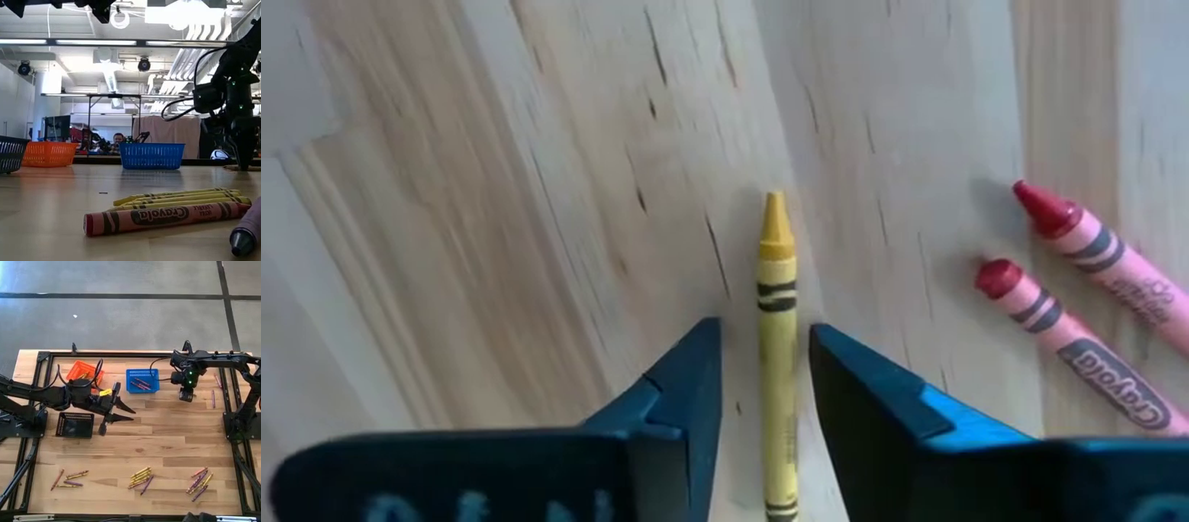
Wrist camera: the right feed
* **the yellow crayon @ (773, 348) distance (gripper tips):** 1.2 cm
